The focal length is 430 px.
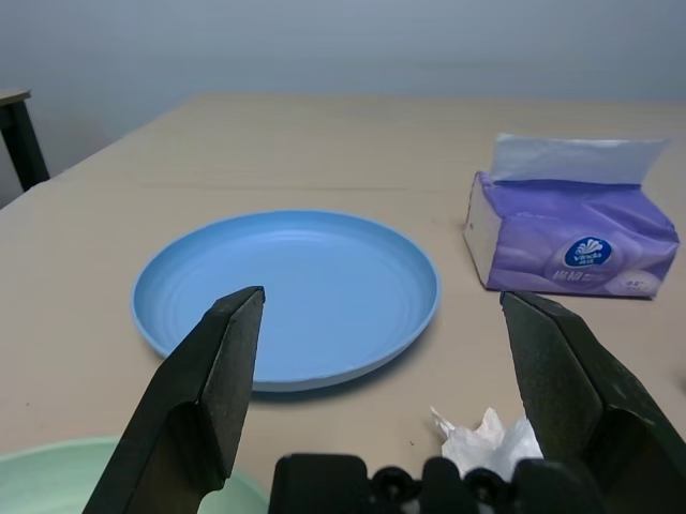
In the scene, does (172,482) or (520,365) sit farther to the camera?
(520,365)

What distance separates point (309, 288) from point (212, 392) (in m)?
0.211

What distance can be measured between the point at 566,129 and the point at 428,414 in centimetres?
71.4

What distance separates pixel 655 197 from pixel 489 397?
393mm

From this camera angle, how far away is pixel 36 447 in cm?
18.6

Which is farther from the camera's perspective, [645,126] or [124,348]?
[645,126]

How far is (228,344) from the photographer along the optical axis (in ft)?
0.299

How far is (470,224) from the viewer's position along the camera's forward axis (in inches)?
13.75

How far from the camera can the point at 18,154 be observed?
1.041 m

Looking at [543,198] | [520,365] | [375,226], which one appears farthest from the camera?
[375,226]

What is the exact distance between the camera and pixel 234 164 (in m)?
0.546

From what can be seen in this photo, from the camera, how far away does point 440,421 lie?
0.652 feet

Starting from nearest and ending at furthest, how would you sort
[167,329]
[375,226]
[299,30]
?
[167,329]
[375,226]
[299,30]

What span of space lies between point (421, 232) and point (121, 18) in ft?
4.275

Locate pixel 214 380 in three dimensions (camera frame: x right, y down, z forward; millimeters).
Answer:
(-25, 24, 81)

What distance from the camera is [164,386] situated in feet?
0.253

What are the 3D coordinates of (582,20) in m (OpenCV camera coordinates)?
(0.687, -0.686, 1.203)

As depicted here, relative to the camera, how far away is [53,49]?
4.191ft

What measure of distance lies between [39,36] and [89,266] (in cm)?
136.0

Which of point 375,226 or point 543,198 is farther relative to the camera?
point 375,226

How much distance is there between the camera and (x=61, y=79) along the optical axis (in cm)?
133.1

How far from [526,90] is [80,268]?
4.463ft

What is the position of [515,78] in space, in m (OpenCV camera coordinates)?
(0.528, -0.556, 1.292)
